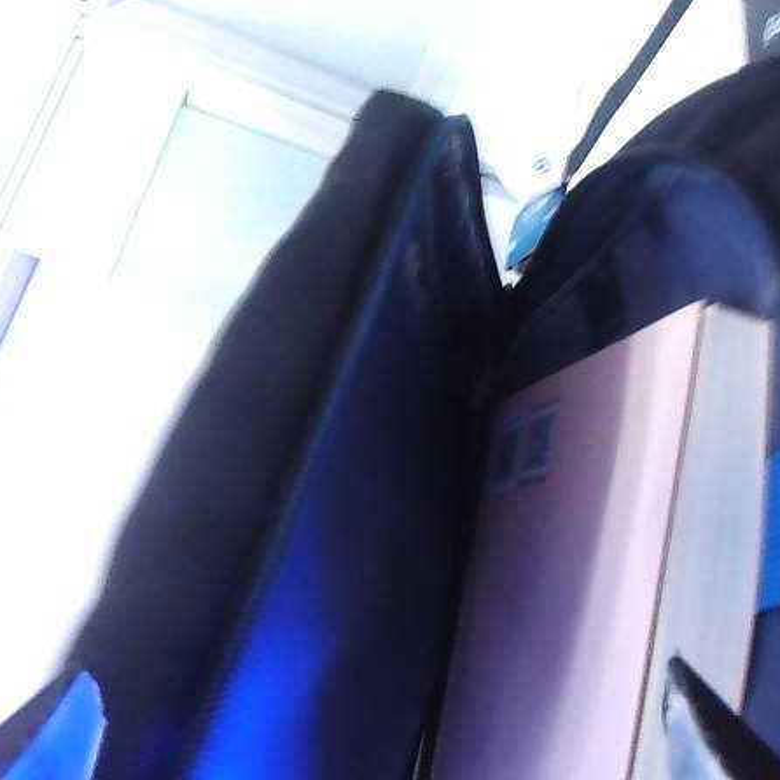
the book sideways correction - 5 cm to the right
axial distance tip to the book - 10 cm
